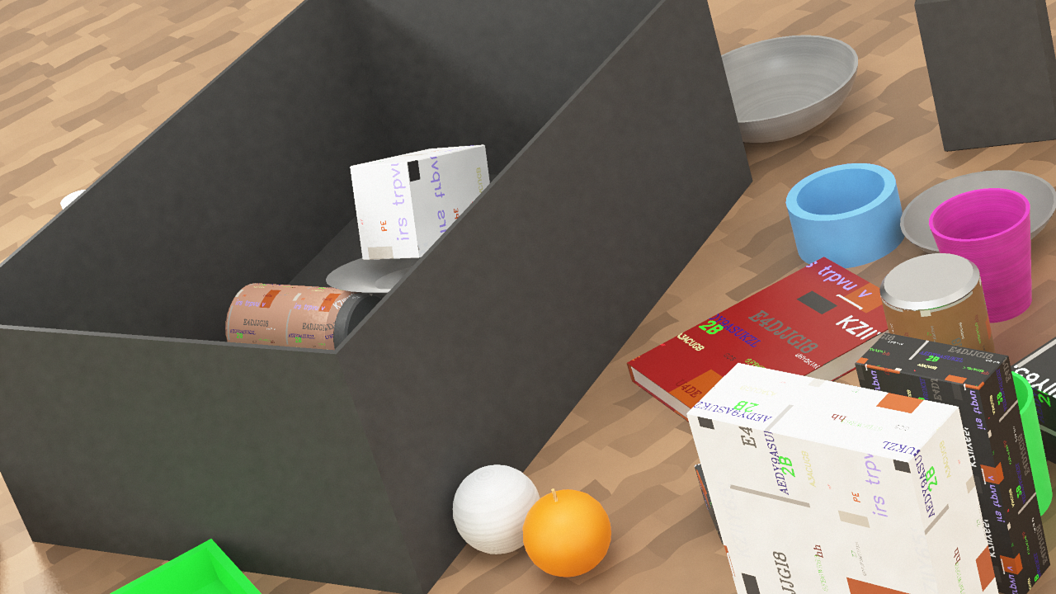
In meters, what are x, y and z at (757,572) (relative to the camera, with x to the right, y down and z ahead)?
(0.148, 0.178, 1.552)

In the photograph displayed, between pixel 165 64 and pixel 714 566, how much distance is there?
132.6cm

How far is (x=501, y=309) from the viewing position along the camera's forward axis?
1859 mm

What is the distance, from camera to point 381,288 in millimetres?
2100

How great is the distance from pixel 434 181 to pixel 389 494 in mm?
447

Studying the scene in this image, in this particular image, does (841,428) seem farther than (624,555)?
No

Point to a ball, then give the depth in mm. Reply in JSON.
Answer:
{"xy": [493, 508], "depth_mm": 1770}

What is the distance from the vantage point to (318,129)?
2.299 meters

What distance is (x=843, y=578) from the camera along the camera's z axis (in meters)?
1.500

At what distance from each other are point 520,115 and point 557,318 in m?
0.409

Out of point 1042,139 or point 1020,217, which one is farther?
point 1042,139

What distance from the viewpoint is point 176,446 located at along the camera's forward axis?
1.834 meters

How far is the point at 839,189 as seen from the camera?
208.7cm

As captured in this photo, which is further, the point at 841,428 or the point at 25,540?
the point at 25,540

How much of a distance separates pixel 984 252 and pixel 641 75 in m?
0.343

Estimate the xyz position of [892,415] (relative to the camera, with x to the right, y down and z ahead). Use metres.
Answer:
(0.219, 0.071, 1.445)

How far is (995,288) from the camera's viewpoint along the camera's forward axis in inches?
73.90

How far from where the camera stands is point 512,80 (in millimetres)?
2270
